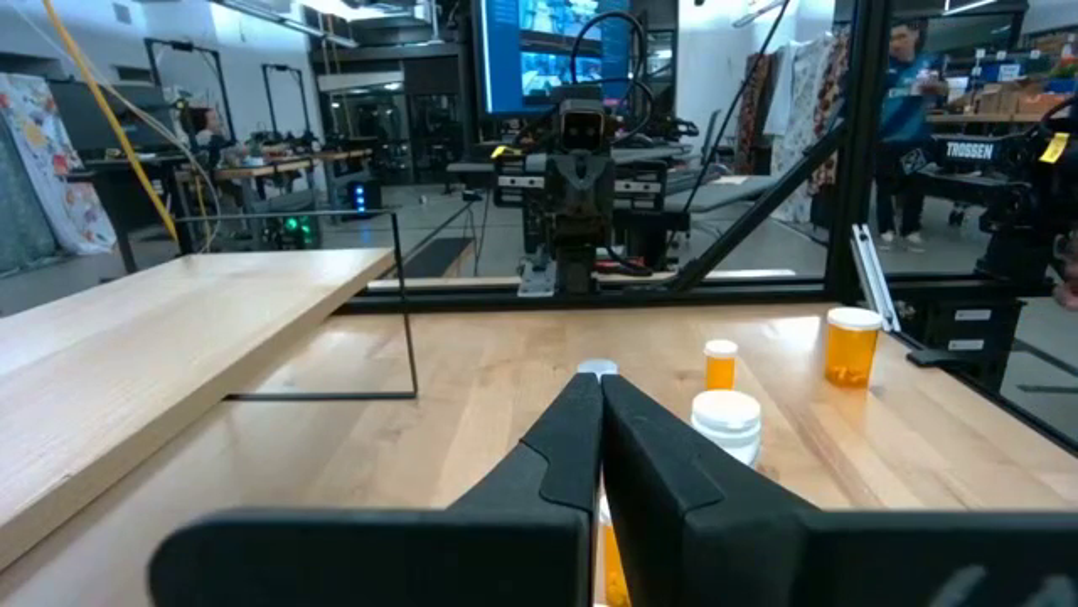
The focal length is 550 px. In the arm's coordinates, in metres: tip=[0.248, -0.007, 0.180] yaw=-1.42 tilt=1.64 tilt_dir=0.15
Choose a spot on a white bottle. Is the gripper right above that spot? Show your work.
White bottle: pixel (725, 420)
Going straight down, the gripper lands: below the picture
Offset right in the picture: about 0.088 m
Offset up in the picture: about 0.180 m
Picture right, in the arm's axes = (cos(yaw), sin(yaw)) = (cos(-1.42), sin(-1.42)) = (0.150, -0.989)
Picture up, in the arm's axes = (-sin(yaw), cos(yaw)) = (0.989, 0.150)
Move = offset right * picture right + offset up * picture up = 0.088 * (0.150, -0.989) + 0.180 * (0.989, 0.150) = (0.191, -0.060) m
Goal = tip + move = (0.248, -0.007) + (0.191, -0.060) = (0.439, -0.067) m
Length of the move = sqrt(0.191^2 + (-0.060)^2) = 0.200 m
Lined up (within 0.02 m)? 0.200 >= 0.02, so no
